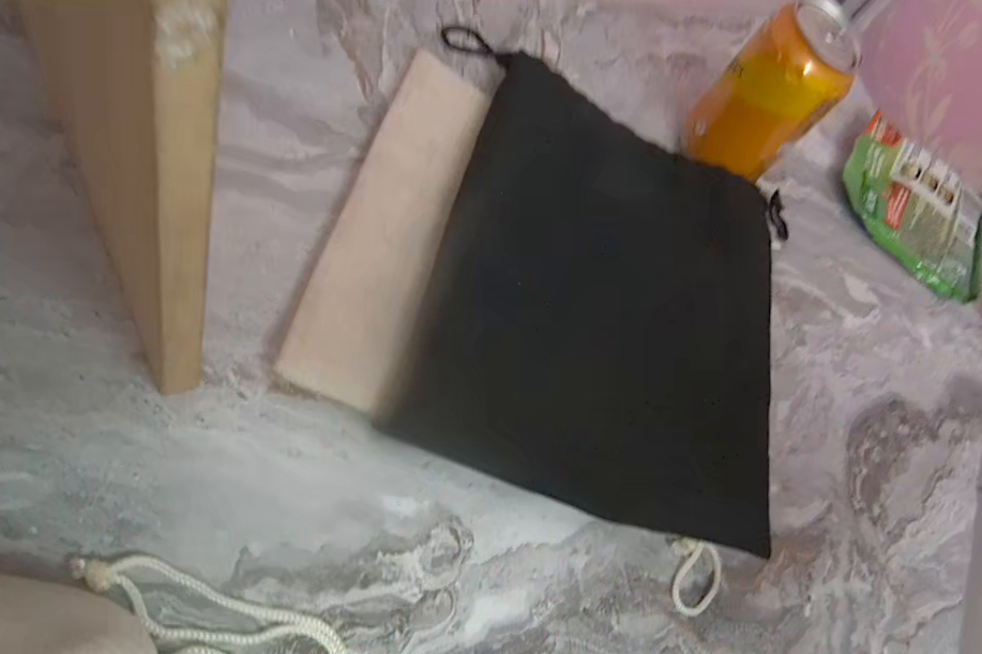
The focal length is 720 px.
Query: If this photo were flipped top to bottom, would the black pouch at (590, 353) appear to the left or right of the orange can at (790, 73)?
Result: left
Query: A guess about which side of the black pouch at (590, 353) the orange can at (790, 73) is on turned out incorrect. Which side was guessed, left or right?
Result: left
